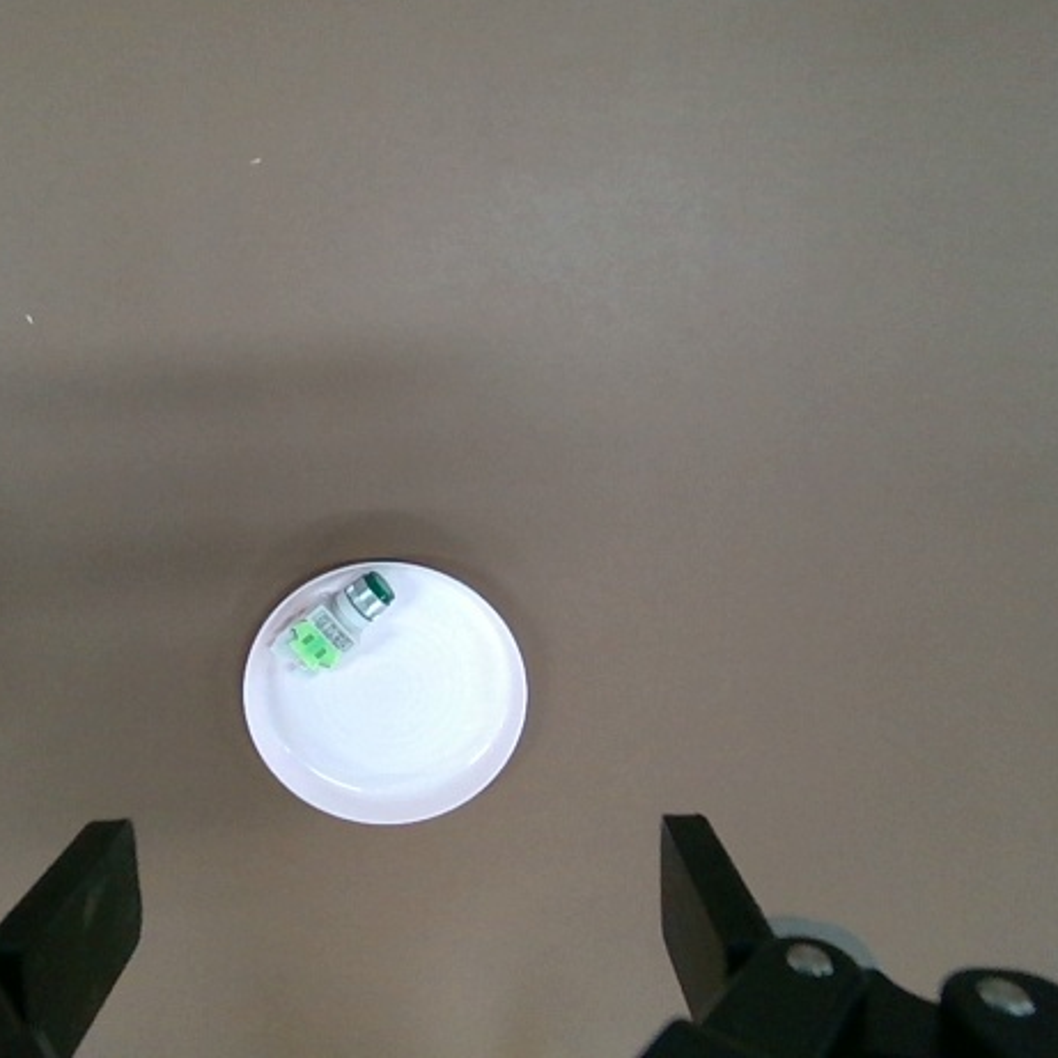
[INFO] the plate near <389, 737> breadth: 185 mm
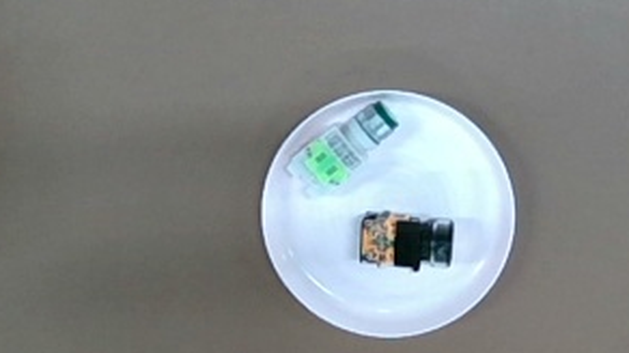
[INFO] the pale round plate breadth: 184 mm
